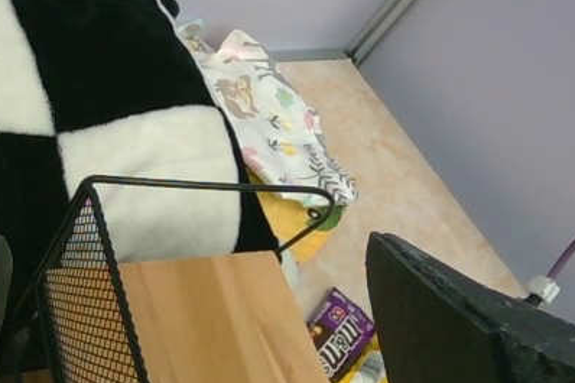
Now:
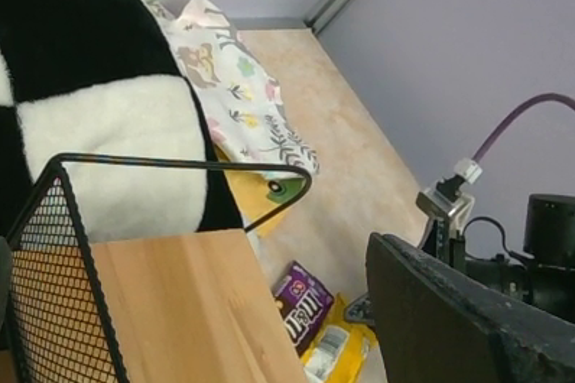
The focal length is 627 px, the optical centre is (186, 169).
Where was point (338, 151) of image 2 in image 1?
[379, 178]
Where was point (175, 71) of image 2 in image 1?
[208, 102]
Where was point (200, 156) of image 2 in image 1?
[231, 181]
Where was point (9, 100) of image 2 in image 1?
[50, 130]
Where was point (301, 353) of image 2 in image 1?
[341, 376]
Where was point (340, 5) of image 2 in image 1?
[379, 35]
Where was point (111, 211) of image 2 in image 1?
[148, 235]
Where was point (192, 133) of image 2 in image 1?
[226, 161]
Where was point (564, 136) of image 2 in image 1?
out of view
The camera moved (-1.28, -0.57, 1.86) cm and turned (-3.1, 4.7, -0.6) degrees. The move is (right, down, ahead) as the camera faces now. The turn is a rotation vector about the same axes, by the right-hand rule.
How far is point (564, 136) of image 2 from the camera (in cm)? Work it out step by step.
Same point in image 1: out of view, so can't triangulate
Depth by eye ≈ 76.7 cm
